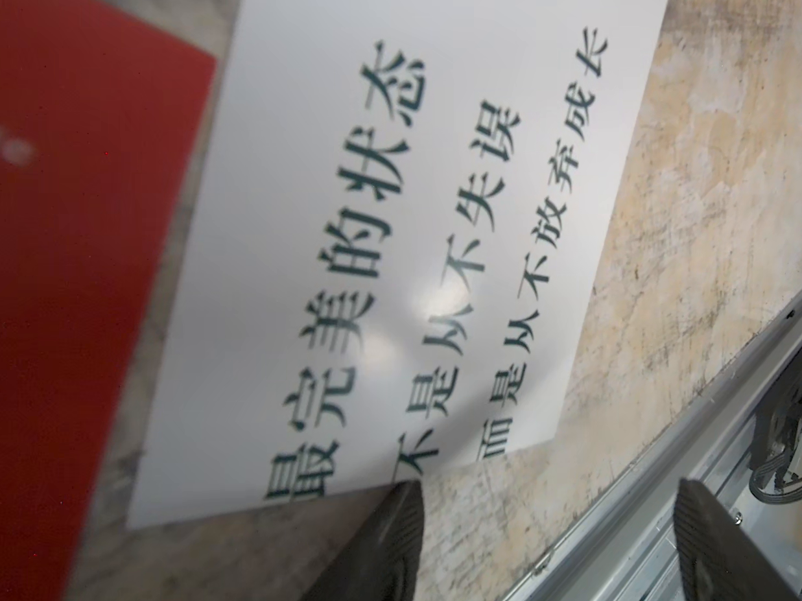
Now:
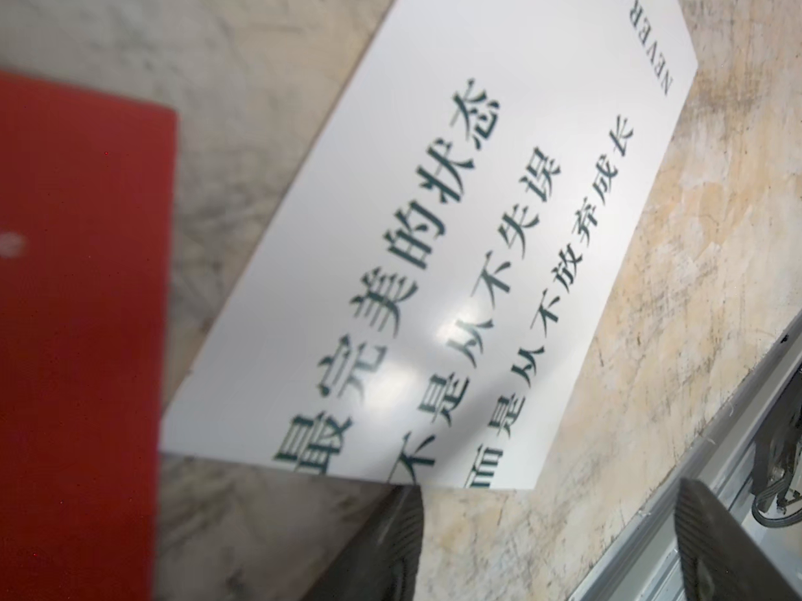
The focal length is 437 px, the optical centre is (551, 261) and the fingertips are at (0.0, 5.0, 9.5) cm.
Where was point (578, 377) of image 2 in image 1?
[582, 324]
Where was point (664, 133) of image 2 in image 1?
[647, 31]
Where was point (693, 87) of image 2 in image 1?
out of view
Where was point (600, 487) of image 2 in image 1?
[588, 430]
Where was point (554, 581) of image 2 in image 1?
[533, 527]
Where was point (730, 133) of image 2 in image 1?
[746, 60]
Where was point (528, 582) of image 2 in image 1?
[503, 523]
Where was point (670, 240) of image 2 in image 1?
[675, 166]
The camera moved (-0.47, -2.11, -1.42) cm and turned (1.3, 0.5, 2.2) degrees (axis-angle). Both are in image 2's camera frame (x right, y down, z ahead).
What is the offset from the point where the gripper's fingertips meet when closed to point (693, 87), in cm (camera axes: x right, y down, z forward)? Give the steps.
Same point in image 1: out of view, so can't triangulate
Depth ~ 15.6 cm
Right of the camera ~ 5.1 cm
Down from the camera ~ -5.8 cm
From the fingertips = (right, down, depth) - fingertips = (5.1, -5.8, 15.6) - (0.0, 5.0, 9.5) = (5.1, -10.8, 6.1) cm
Between the fingers? no
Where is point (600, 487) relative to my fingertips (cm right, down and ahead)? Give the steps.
Same point in image 1: (588, 430)
Lens distortion: small, but non-square pixels can throw off triangulation
Depth ~ 15.9 cm
Right of the camera ~ 1.8 cm
Down from the camera ~ 7.7 cm
From the fingertips = (right, down, depth) - fingertips = (1.8, 7.7, 15.9) - (0.0, 5.0, 9.5) = (1.8, 2.7, 6.4) cm
Between the fingers? no
